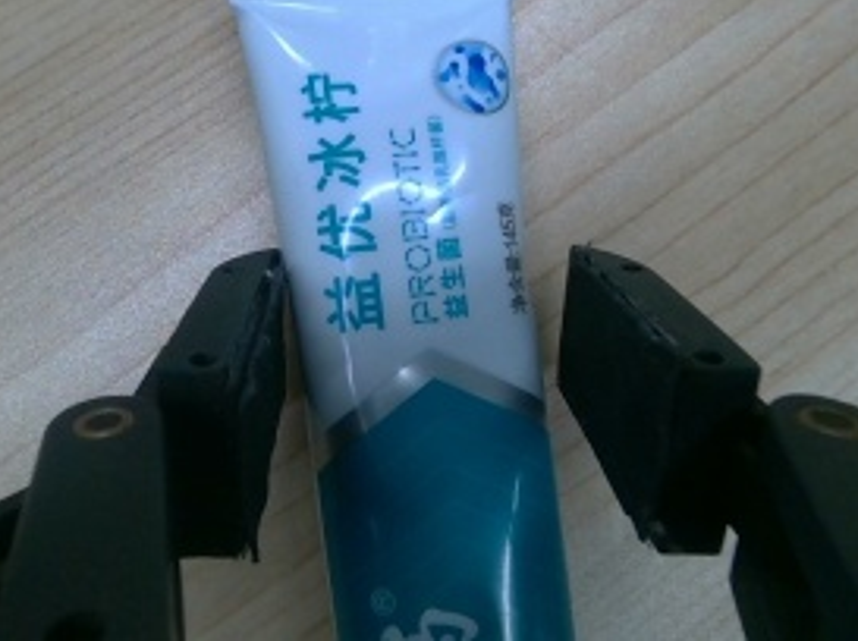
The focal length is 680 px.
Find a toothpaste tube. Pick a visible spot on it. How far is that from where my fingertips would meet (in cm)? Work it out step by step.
Where the fingertips would meet: pixel (413, 309), depth ≈ 11.4 cm
Toothpaste tube: pixel (394, 202), depth ≈ 8.4 cm
Ahead = object depth - fingertip depth = 8.4 - 11.4 = -3.0 cm
Right of the fingertips ≈ -0.5 cm
Down from the fingertips ≈ -1.5 cm
Total distance = √(ahead² + right² + down²) = √((-3.0)² + (-0.5)² + (-1.5)²) = 3.4 cm
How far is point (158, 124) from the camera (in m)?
0.115
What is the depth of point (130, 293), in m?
0.114
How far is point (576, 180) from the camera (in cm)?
11.5
